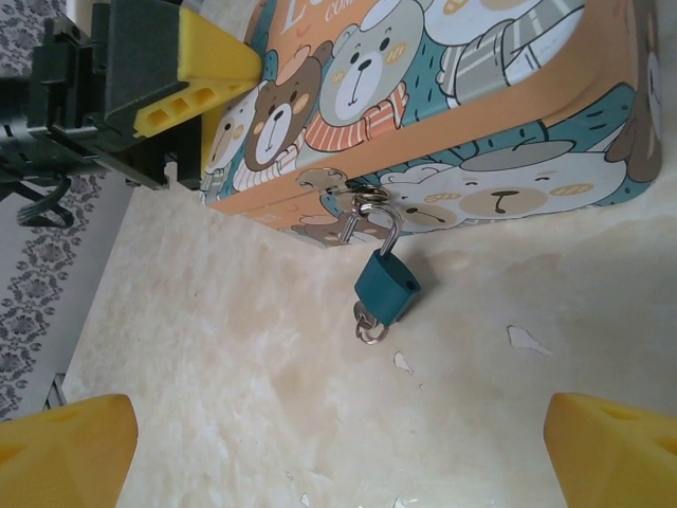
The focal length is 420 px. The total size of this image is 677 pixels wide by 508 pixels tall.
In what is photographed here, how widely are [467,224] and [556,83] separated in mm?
86

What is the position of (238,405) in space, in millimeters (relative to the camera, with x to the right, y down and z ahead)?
(-61, 90, 254)

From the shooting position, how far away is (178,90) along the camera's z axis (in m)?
0.174

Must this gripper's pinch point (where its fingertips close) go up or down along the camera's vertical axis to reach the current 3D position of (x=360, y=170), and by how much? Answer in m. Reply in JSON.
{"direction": "up", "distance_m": 0.063}

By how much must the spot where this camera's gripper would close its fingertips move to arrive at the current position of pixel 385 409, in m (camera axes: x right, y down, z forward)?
(0.019, 0.027, 0.079)

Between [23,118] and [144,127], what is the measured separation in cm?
7.3

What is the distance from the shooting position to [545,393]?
129mm

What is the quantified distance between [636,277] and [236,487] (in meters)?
0.219

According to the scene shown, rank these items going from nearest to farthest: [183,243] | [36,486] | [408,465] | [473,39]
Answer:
[36,486], [473,39], [408,465], [183,243]

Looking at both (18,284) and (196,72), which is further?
(18,284)

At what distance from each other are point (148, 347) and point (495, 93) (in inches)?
15.61

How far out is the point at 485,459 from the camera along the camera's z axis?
5.38 inches

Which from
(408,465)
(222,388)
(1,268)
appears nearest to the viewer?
(408,465)

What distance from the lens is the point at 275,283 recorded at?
0.265m

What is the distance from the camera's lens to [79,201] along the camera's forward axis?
2.235 ft

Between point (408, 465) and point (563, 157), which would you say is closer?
point (563, 157)

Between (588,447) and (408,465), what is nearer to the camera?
(588,447)

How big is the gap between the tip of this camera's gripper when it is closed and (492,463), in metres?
0.072

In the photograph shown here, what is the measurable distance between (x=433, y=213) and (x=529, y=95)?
0.074m

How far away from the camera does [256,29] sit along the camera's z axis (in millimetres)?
213

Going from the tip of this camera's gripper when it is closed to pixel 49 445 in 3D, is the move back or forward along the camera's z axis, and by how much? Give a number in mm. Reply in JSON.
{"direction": "back", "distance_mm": 25}

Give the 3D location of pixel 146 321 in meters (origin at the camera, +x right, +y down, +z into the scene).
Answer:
(-0.199, 0.065, 0.428)

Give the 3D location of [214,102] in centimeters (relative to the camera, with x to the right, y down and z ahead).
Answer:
(-5.7, -7.2, 19.0)

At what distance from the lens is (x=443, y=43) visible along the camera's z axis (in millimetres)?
103

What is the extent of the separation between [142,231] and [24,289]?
0.260 metres

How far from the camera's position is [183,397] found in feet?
1.022

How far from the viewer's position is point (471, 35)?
3.81 inches
